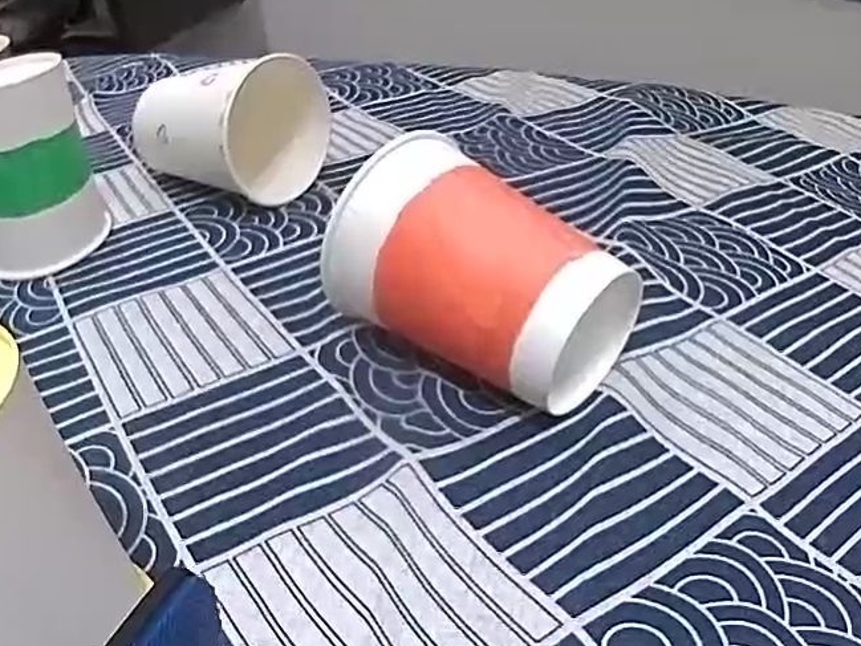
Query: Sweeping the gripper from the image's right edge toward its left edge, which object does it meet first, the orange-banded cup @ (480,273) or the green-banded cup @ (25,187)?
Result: The orange-banded cup.
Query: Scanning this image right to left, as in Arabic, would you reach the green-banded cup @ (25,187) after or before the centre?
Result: After.
